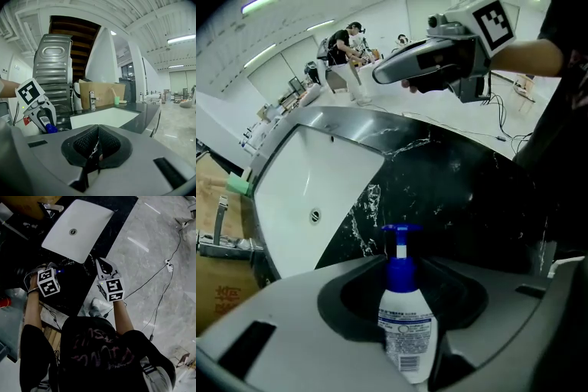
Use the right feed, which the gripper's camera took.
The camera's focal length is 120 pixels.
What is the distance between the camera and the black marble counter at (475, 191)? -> Approximately 12.1 cm
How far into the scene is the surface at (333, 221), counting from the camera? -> Approximately 32.4 cm
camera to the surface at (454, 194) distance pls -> Approximately 12.6 cm
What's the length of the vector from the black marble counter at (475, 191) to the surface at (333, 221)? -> Approximately 35.1 cm
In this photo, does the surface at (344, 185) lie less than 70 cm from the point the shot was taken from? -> Yes
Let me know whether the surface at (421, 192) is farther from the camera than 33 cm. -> No
